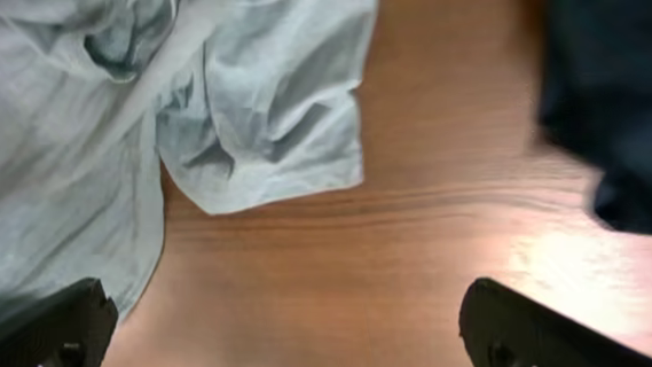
If the photo were rotated 180 degrees, which side would the cloth at (78, 85) end up on, left or right?
Answer:
right
Suppose a toy car drives from the navy garment at (598, 94) straight to the photo's left side. Does it have to cross the middle of the photo?
Answer:
yes
